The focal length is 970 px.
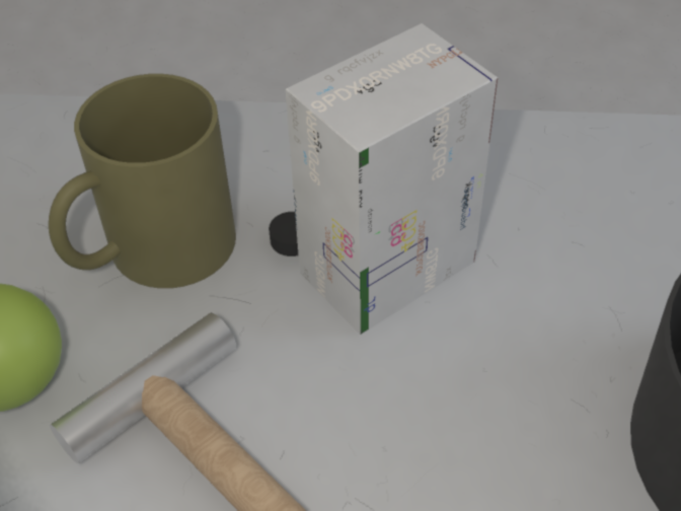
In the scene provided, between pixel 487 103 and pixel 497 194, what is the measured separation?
0.507 ft

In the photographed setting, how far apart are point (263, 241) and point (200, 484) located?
18.0 centimetres

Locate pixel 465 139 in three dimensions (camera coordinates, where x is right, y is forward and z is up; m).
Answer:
(0.070, 0.536, 0.065)

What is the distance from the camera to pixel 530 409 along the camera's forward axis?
558 mm

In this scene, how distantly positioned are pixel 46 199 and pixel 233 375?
20.5cm

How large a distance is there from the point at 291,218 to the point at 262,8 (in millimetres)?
1511

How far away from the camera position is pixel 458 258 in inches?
24.21

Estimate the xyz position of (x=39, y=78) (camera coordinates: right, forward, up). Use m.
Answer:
(-0.590, 1.921, 0.347)

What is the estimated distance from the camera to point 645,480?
521mm

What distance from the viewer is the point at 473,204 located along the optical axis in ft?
1.920

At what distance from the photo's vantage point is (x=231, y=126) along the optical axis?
727mm

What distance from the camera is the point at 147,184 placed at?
554 millimetres

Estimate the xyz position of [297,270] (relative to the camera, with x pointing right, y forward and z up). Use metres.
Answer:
(-0.028, 0.632, -0.010)

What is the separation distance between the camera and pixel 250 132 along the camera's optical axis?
72.2 cm

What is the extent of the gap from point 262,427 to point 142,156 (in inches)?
8.00

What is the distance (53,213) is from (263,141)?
200mm

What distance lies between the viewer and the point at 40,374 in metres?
0.540

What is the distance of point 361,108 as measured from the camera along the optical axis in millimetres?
502
